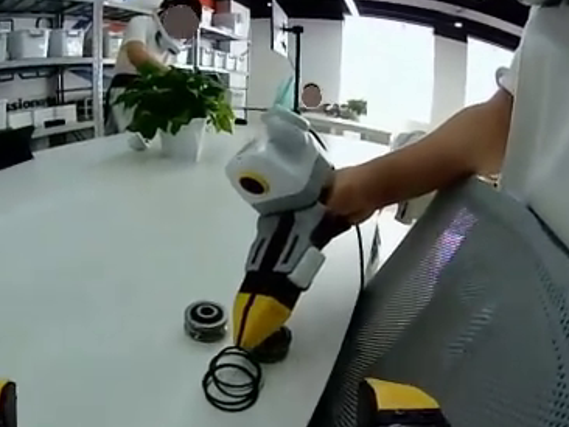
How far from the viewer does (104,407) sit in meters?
0.189

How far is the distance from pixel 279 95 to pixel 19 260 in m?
2.209

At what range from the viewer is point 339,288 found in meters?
0.410

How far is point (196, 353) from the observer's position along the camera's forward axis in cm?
26.8

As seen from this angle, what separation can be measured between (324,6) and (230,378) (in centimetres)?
617.2

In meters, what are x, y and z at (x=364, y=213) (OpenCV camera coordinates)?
(0.084, -0.001, 0.336)

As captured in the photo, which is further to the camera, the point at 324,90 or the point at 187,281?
the point at 324,90

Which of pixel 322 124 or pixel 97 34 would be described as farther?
pixel 322 124

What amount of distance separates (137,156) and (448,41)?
5.765m

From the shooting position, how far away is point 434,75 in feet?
16.053

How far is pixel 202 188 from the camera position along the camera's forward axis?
709mm

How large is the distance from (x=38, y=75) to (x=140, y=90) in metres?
2.332

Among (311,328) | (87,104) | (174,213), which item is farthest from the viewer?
(87,104)

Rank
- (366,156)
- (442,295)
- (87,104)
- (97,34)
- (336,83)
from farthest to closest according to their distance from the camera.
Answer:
(336,83), (87,104), (97,34), (366,156), (442,295)

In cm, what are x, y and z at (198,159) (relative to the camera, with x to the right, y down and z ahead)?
(-25.9, -16.9, 97.4)

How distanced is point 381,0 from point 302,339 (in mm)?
5615

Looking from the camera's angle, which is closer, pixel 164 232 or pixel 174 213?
pixel 164 232

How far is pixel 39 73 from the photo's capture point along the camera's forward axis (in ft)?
7.030

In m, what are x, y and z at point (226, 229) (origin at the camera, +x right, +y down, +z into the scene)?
(-0.094, 0.025, 0.526)

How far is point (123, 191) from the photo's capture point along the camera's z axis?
634mm

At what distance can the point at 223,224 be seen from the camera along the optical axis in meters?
0.540

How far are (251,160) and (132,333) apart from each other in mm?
194

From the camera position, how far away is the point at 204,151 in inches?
43.16
